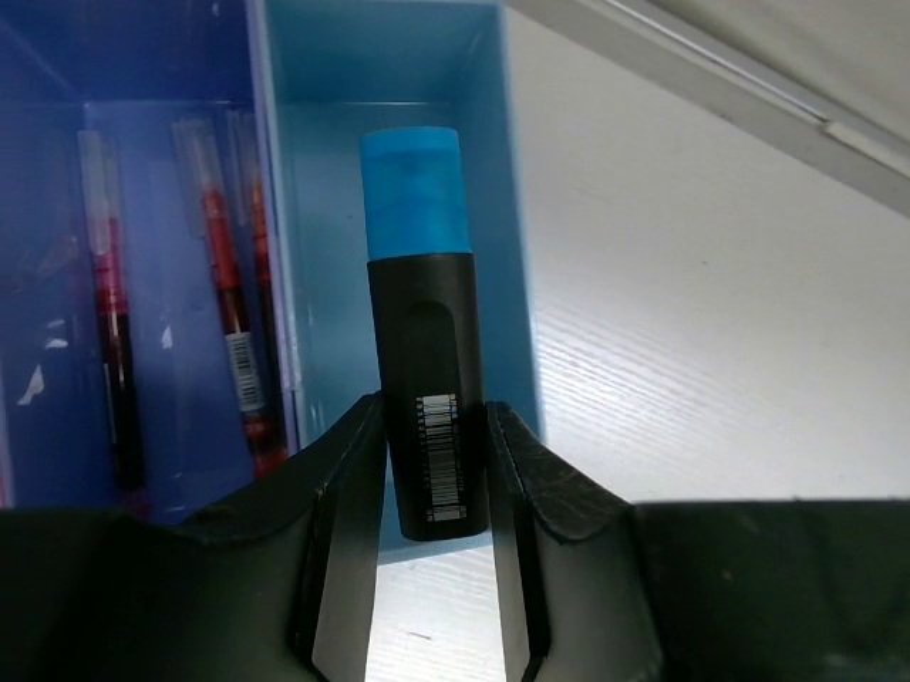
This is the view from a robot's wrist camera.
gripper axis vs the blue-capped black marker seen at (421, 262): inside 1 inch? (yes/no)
No
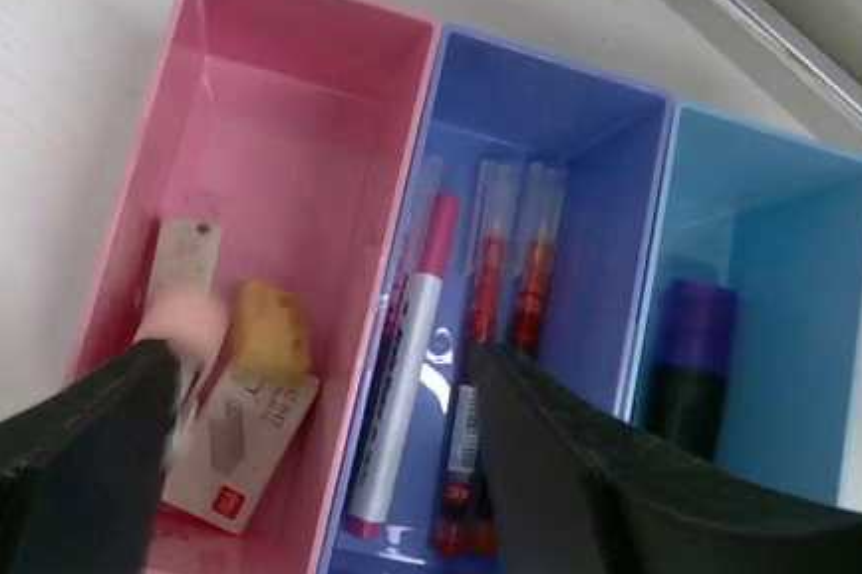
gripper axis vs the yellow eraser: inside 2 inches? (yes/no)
No
